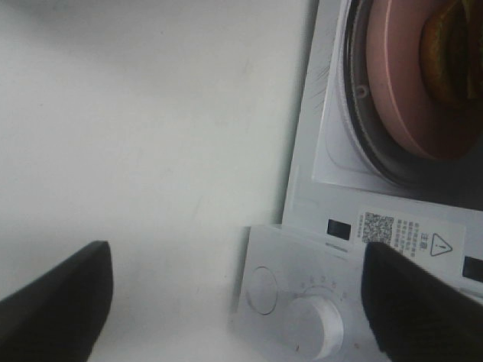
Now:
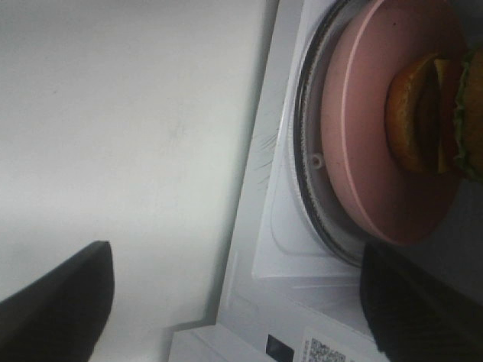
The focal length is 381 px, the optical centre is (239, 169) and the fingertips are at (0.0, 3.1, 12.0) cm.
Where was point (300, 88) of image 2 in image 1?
[348, 26]
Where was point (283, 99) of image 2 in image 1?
[333, 37]
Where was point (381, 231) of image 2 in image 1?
[422, 147]
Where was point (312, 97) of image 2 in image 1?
[358, 34]
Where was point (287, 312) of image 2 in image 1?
[344, 199]
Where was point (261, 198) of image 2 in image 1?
[317, 119]
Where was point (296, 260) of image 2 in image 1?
[348, 174]
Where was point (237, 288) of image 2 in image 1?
[299, 193]
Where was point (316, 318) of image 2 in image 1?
[368, 197]
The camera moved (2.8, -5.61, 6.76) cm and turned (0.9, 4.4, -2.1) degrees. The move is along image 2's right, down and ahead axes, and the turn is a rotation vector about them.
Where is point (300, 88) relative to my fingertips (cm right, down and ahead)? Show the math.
Match in image 1: (348, 26)
Lens distortion: small
With the camera's turn undone = (348, 26) rotated by (-0.9, -4.4, 2.1) degrees = (321, 39)
Shift in y = 39 - 88 = -49 px
Pixels from centre = 39 - 169 = -130 px
Depth = (focal length * move down - pixels from centre * move ahead) / shift = (381 * (-5.61) - (-130) * 6.76) / (-49) = (-2137.41 - (-878.8)) / (-49) = -1258.61 / (-49) = 25.7 cm
Right of the camera = (x - centre x) * depth / focal length = (300 - 239) * 25.7 / 381 = 4.1 cm
Down from the camera = (y - centre y) * depth / focal length = (88 - 169) * 25.7 / 381 = -5.5 cm
Offset = (right, down, depth) - fingertips = (4.1, -5.5, 25.7) - (0.0, 3.1, 12.0) = (4.1, -8.6, 13.7) cm
Between the fingers? no
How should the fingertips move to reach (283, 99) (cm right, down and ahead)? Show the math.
Match in image 1: (333, 37)
Lens distortion: small
With the camera's turn undone = (333, 37) rotated by (-0.9, -4.4, 2.1) degrees = (307, 49)
Shift in y = 49 - 99 = -50 px
Pixels from centre = 49 - 169 = -120 px
Depth = (focal length * move down - pixels from centre * move ahead) / shift = (381 * (-5.61) - (-120) * 6.76) / (-50) = (-2137.41 - (-811.2)) / (-50) = -1326.21 / (-50) = 26.5 cm
Right of the camera = (x - centre x) * depth / focal length = (283 - 239) * 26.5 / 381 = 3.1 cm
Down from the camera = (y - centre y) * depth / focal length = (99 - 169) * 26.5 / 381 = -4.9 cm
Offset = (right, down, depth) - fingertips = (3.1, -4.9, 26.5) - (0.0, 3.1, 12.0) = (3.1, -8.0, 14.5) cm
Between the fingers? no
